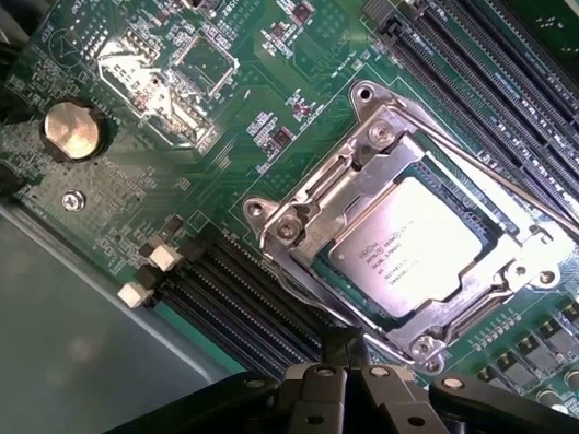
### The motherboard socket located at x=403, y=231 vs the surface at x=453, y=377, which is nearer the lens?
surface at x=453, y=377

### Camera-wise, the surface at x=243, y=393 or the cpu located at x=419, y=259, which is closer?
surface at x=243, y=393

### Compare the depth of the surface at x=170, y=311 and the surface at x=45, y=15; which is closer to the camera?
surface at x=45, y=15

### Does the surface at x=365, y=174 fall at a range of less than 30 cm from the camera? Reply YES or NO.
YES

